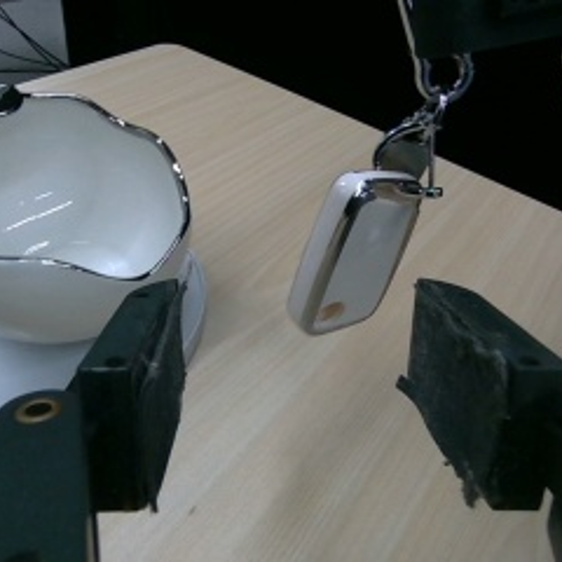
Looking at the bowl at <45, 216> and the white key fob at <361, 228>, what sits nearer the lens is the white key fob.
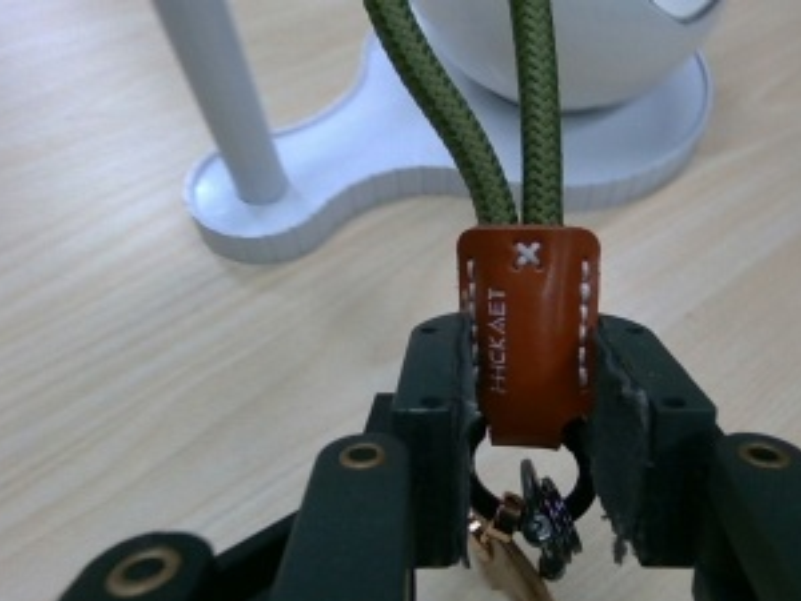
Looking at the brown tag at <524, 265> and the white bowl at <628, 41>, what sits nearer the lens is the brown tag.
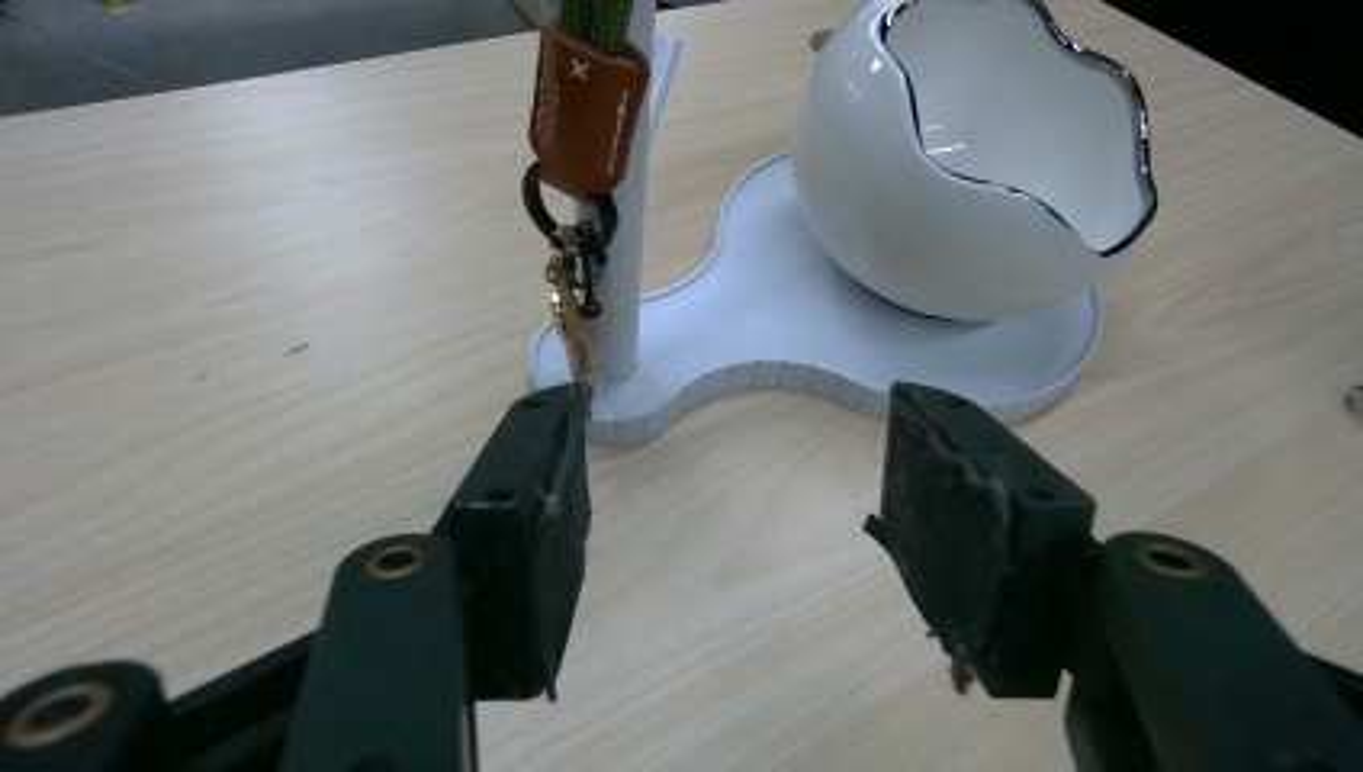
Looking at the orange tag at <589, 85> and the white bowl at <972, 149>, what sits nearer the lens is the orange tag.
